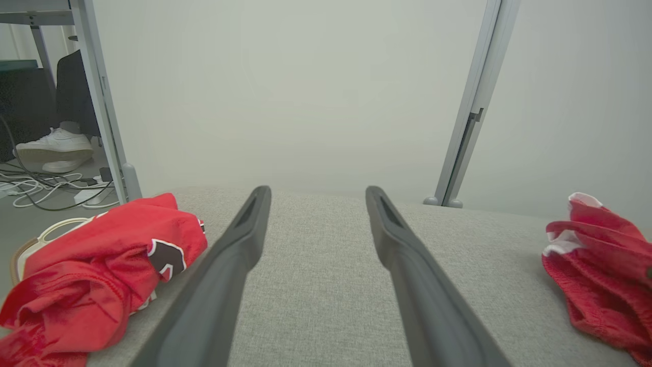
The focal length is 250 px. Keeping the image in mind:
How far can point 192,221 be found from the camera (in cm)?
24.7

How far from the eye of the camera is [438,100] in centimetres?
61.6

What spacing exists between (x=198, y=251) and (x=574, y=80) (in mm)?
836

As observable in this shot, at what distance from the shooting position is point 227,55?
2.039 ft

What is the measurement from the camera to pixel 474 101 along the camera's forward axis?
2.016 feet

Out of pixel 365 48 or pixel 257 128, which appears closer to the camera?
pixel 365 48

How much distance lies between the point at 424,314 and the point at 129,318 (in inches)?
10.26

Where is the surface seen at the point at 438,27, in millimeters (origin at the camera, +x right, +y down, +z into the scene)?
(255, -336, 552)

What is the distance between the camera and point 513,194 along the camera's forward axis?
695 millimetres

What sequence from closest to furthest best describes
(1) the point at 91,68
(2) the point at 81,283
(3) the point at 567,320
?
(2) the point at 81,283 < (3) the point at 567,320 < (1) the point at 91,68

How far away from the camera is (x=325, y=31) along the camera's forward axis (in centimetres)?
57.9

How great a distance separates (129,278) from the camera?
0.193m

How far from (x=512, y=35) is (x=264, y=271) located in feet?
2.289

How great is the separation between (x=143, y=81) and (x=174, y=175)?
283 millimetres

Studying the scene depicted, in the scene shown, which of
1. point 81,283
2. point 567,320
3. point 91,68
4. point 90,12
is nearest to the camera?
point 81,283

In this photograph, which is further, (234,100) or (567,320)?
(234,100)

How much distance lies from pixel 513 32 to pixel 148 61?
2.939 ft

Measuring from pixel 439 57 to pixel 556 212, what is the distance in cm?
57.0

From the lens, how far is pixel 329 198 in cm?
43.6

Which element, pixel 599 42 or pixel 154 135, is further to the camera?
pixel 154 135

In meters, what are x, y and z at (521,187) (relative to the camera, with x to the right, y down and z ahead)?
(0.548, 0.030, 0.683)

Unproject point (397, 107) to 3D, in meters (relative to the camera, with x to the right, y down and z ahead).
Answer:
(0.182, -0.176, 0.632)

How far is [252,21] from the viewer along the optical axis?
0.586 meters
